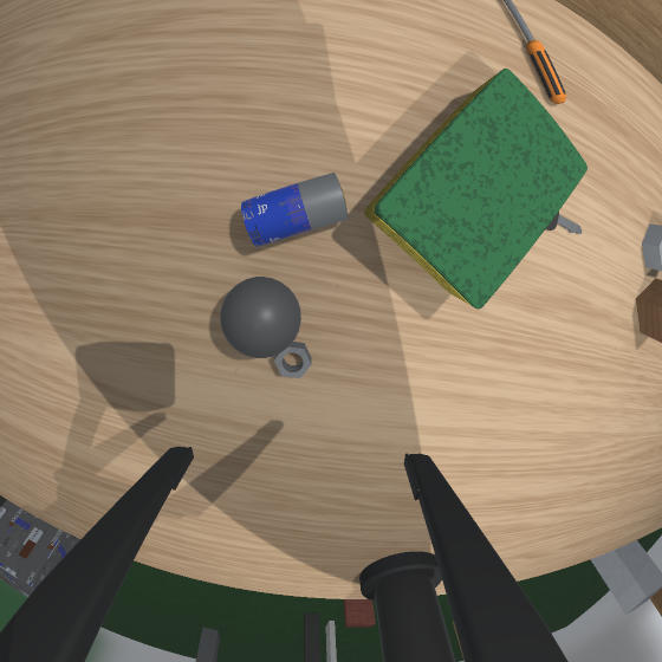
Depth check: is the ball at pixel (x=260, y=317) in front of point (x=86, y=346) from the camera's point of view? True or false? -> true
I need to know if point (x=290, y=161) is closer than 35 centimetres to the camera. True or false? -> true
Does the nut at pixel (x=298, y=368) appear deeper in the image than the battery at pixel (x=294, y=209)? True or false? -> true
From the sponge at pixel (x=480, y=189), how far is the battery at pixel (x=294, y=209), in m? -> ~0.090 metres
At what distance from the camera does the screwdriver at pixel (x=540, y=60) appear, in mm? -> ~132 millimetres
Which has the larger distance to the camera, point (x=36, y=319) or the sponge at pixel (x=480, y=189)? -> point (x=36, y=319)
